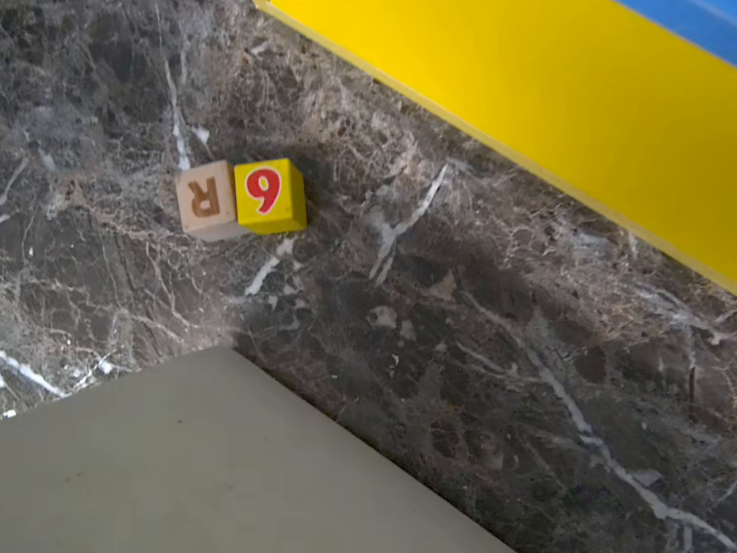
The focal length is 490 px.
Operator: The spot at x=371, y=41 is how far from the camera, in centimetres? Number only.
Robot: 27.6
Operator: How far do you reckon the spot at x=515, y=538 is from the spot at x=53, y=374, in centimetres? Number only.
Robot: 28.3
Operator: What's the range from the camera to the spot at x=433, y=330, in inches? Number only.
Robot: 10.4
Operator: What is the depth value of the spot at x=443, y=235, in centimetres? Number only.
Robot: 26.9
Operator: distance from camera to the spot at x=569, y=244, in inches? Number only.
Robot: 10.2
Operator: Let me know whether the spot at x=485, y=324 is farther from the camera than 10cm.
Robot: yes
